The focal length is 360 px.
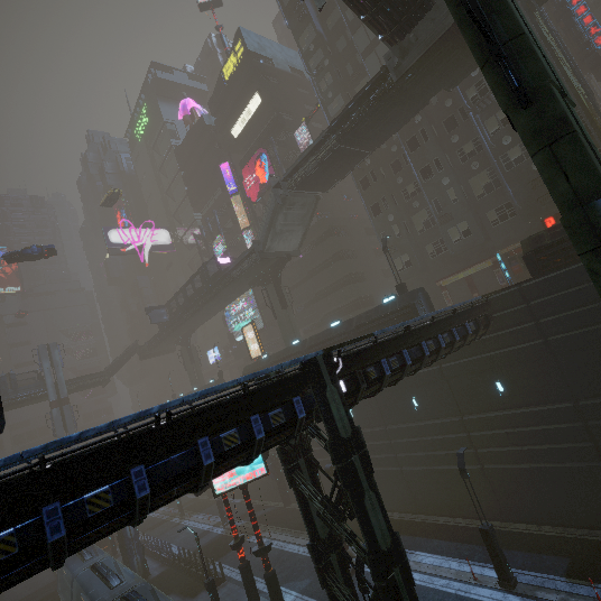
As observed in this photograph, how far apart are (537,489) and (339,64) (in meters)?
40.4

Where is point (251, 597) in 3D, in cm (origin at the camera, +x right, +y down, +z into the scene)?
(-232, 1423, 1772)

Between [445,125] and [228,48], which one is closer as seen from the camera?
[445,125]

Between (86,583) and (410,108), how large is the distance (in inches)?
1488

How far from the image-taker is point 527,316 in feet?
57.7

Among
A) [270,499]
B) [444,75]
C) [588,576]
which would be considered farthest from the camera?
[270,499]

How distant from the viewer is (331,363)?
426 inches

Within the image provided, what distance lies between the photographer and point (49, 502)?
251 inches

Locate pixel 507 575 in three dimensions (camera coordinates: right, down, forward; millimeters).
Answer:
(8936, 11847, 15479)

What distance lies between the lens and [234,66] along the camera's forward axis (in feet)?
163

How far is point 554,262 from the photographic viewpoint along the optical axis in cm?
1691

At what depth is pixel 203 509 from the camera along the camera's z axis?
4472 cm

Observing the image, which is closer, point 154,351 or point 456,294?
point 456,294

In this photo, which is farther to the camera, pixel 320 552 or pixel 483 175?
pixel 483 175

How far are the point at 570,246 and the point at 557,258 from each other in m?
0.73

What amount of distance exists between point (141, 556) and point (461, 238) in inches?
1484

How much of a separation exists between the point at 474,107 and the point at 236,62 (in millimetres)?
36535

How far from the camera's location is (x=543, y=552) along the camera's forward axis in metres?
16.8

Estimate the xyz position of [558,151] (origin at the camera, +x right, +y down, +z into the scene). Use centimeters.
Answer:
(401, -231, 537)

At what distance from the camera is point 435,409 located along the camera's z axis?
22.4m

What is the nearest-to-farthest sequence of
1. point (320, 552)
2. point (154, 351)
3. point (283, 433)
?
point (283, 433) < point (320, 552) < point (154, 351)

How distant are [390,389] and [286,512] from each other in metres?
17.9

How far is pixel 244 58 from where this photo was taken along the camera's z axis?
48.3m
